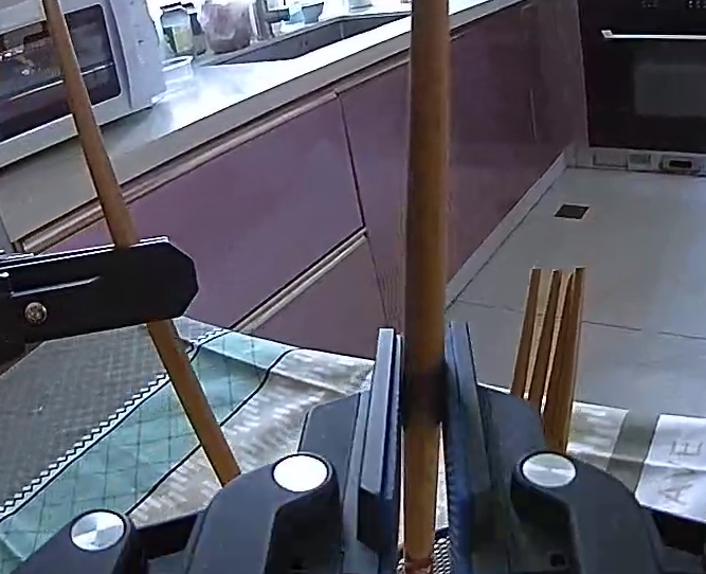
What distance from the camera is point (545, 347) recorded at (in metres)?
0.239

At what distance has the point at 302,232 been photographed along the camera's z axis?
1.270 m

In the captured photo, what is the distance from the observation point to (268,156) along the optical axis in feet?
3.819

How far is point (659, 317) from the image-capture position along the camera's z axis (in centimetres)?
161.2

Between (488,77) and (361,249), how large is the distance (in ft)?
2.686

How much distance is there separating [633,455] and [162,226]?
804 millimetres

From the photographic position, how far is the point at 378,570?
7.4 centimetres

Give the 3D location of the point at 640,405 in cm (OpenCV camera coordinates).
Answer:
(64.7, 28.7, 137.2)

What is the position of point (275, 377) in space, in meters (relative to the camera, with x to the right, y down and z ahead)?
(-0.063, 0.074, 0.521)

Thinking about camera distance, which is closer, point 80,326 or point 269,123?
point 80,326

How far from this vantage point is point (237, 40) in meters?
1.634

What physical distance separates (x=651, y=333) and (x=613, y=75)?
1.156 meters

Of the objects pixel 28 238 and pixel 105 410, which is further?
pixel 28 238

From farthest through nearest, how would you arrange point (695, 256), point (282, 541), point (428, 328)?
point (695, 256) > point (428, 328) > point (282, 541)

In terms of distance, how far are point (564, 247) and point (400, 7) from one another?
939 millimetres

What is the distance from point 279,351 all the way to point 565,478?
0.475 meters

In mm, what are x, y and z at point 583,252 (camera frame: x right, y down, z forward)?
(731, -98, 1979)

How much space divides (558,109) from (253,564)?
8.492 feet

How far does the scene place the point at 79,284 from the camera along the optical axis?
137 millimetres

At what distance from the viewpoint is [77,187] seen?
86.4 cm

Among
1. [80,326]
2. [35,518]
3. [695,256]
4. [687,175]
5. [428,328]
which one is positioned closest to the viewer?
[428,328]

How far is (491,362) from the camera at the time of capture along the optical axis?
1635 millimetres

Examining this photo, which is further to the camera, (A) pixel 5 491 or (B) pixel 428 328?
(A) pixel 5 491
